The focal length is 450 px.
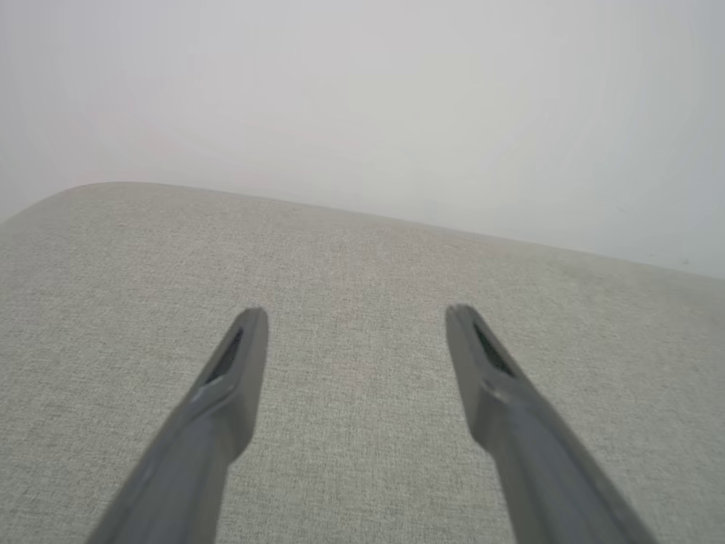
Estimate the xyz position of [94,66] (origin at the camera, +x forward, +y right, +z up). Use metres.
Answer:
(0.587, -0.367, 0.280)

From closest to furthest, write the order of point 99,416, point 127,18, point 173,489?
1. point 173,489
2. point 99,416
3. point 127,18

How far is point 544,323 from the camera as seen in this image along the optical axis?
367mm

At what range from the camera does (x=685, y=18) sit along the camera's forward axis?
573 millimetres

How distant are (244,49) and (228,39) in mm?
24

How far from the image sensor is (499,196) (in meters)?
0.700

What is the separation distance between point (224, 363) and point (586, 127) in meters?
0.704

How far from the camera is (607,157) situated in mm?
674

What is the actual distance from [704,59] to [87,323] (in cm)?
80.1

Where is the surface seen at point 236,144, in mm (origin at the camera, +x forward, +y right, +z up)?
(647, -186, 188)

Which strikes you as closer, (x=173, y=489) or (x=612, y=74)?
(x=173, y=489)

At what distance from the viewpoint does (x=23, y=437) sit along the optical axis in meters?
0.224

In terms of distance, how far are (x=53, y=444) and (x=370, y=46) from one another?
21.85 inches

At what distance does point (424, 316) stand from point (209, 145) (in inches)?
18.08

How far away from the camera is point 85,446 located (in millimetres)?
225

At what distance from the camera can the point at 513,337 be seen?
34.5 centimetres

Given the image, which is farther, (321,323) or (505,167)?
(505,167)

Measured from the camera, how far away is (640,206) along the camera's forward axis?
2.349ft

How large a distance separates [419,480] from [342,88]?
1.721ft

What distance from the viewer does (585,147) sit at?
2.182 ft

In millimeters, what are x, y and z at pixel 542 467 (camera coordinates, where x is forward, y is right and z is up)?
(68, 27, -29)

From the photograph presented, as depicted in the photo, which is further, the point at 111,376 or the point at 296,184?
the point at 296,184

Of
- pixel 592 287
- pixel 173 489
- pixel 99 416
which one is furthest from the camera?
pixel 592 287
